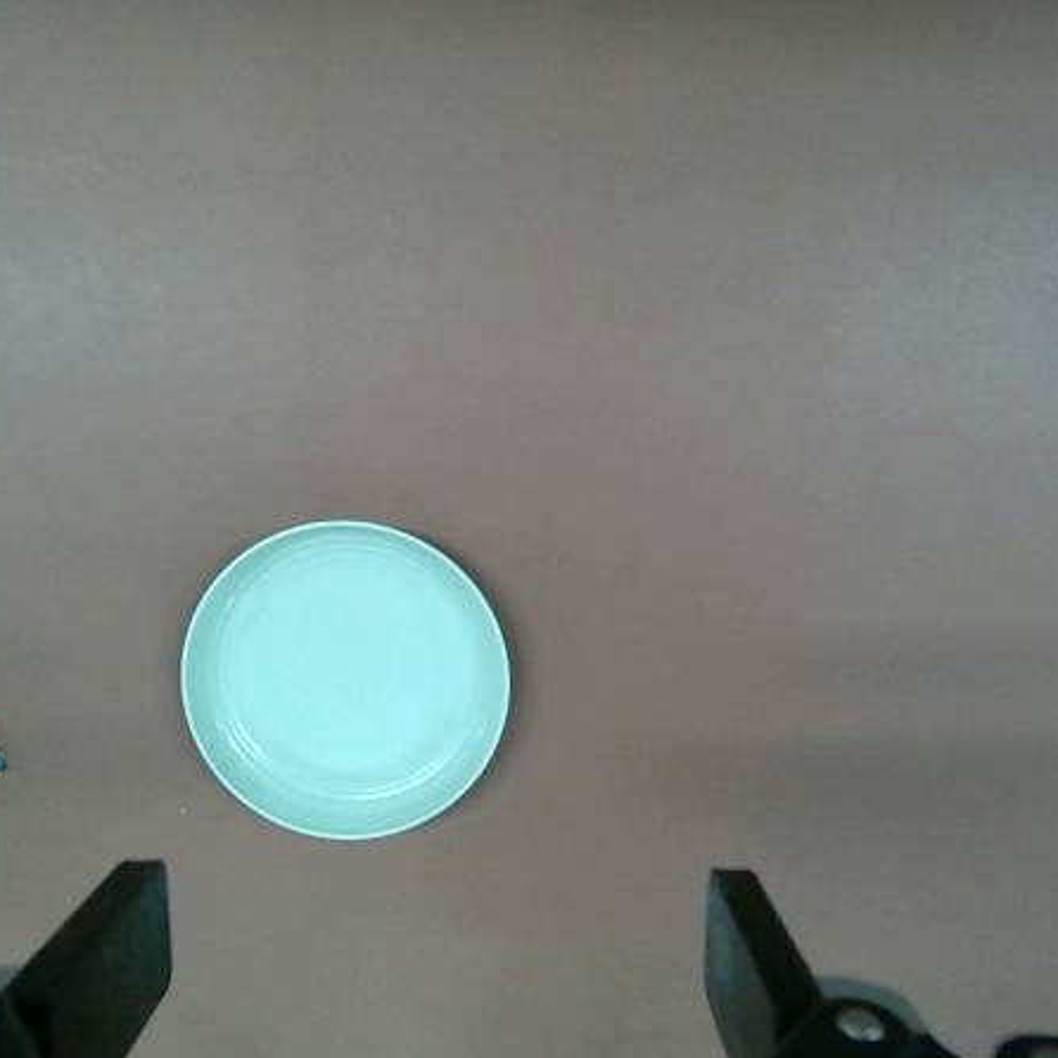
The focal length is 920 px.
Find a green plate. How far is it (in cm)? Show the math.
Position in the image: (345, 679)
Opposite edges: (181, 679), (511, 679)
Size in the image = 511 - 181 = 330 px
Real size ≈ 20.1 cm
Depth = focal length * real size / size in the image = 920 * 20.1 / 330 = 56.0 cm
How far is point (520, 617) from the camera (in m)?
0.572
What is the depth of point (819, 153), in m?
0.530
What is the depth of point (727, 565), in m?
0.565
